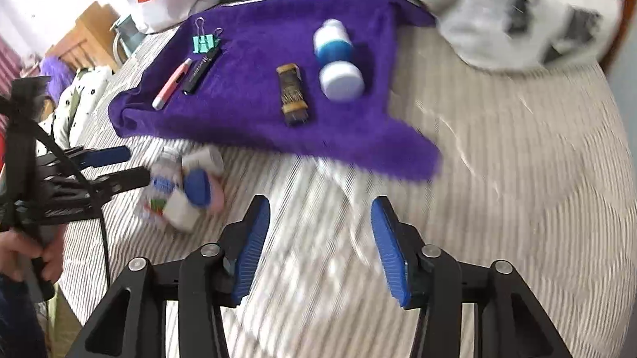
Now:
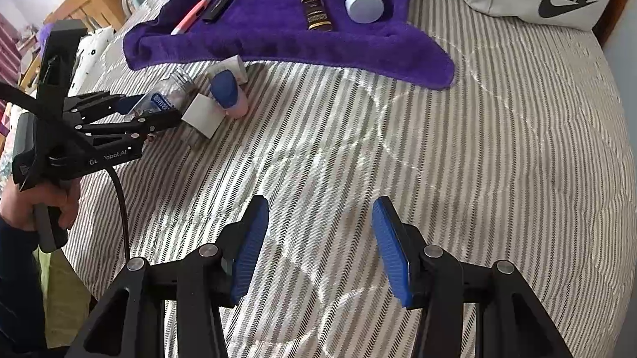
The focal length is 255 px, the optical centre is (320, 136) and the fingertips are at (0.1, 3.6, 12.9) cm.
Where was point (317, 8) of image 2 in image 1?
[293, 85]
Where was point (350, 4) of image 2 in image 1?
[325, 82]
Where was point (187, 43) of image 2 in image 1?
[166, 122]
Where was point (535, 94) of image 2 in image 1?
[532, 168]
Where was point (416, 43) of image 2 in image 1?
[396, 135]
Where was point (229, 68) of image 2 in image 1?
[203, 164]
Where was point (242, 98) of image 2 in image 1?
[217, 194]
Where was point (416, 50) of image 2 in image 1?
[396, 142]
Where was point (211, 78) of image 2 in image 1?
[186, 175]
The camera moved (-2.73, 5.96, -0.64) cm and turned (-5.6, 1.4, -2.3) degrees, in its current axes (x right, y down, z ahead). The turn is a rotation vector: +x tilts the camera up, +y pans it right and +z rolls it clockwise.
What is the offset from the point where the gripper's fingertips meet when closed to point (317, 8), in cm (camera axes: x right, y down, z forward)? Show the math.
Match in image 1: (293, 85)
Lens distortion: too large to triangulate
Depth: about 24.8 cm
Right of the camera: about -0.3 cm
Down from the camera: about -13.7 cm
Offset = (right, down, depth) - fingertips = (-0.3, -13.7, 24.8) - (0.1, 3.6, 12.9) = (-0.4, -17.3, 11.9) cm
Is that point where the fingertips would close? no
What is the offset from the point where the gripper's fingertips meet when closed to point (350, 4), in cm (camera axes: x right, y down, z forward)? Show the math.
Match in image 1: (325, 82)
Lens distortion: too large to triangulate
Depth: about 22.1 cm
Right of the camera: about 2.8 cm
Down from the camera: about -12.8 cm
Offset = (right, down, depth) - fingertips = (2.8, -12.8, 22.1) - (0.1, 3.6, 12.9) = (2.7, -16.4, 9.2) cm
Is that point where the fingertips would close? no
